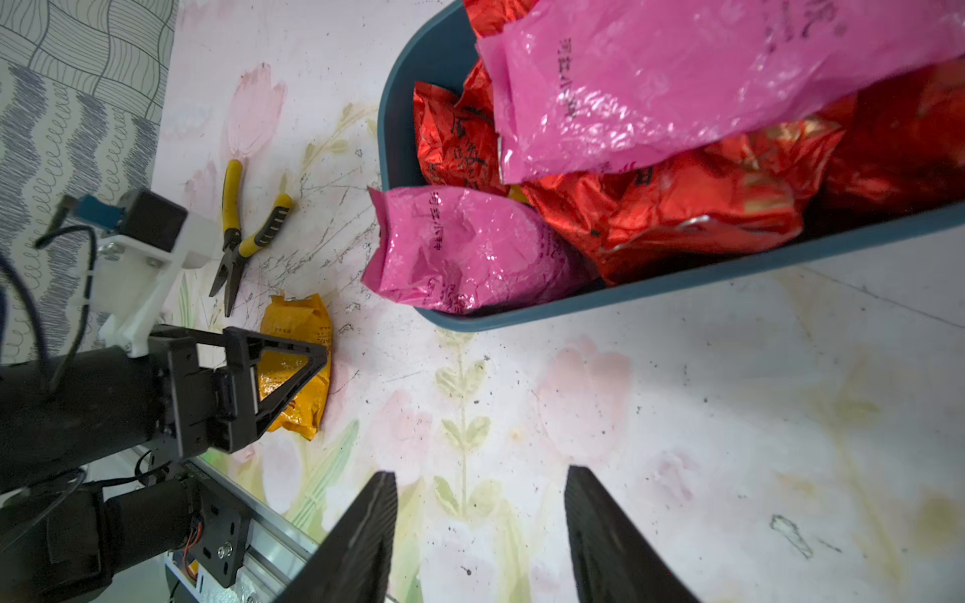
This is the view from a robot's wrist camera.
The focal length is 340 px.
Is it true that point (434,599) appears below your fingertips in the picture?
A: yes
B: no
A
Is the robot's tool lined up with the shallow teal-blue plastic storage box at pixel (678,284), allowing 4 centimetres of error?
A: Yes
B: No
B
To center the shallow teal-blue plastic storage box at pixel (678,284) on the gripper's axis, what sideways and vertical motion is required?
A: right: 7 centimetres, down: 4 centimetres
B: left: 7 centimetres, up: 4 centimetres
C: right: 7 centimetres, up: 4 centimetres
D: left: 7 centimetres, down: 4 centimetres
C
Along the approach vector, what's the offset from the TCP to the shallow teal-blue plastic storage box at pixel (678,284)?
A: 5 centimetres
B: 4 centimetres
A
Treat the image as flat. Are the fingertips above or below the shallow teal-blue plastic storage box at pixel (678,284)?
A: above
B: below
B
